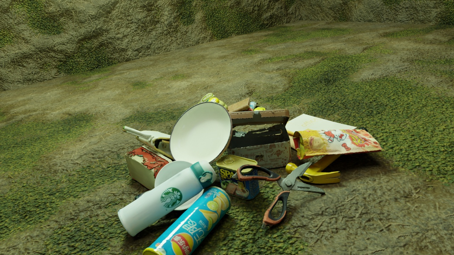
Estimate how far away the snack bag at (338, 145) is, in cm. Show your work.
Edge pixels: (294, 148), (376, 140)
Physical size ≈ 21.3 cm
Size in the image = √((376 − 294)² + (148 − 140)²) = 82 px
Focal length ≈ 330 px
Depth = focal length × physical size / size in the image = 330 × 21.3 / 82 = 85.7 cm
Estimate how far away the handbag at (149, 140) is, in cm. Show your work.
Edge pixels: (122, 128), (170, 151)
Physical size ≈ 15.7 cm
Size in the image = √((170 − 122)² + (151 − 128)²) = 53 px
Depth = focal length × physical size / size in the image = 330 × 15.7 / 53 = 97.8 cm
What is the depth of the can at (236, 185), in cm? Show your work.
Edge pixels: (237, 156), (237, 197)
Physical size ≈ 10.1 cm
Size in the image = 197 − 156 = 41 px
Depth = focal length × physical size / size in the image = 330 × 10.1 / 41 = 81.3 cm
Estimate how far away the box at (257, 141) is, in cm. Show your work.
Edge pixels: (226, 149), (290, 149)
Physical size ≈ 18.1 cm
Size in the image = 290 − 226 = 64 px
Depth = focal length × physical size / size in the image = 330 × 18.1 / 64 = 93.3 cm
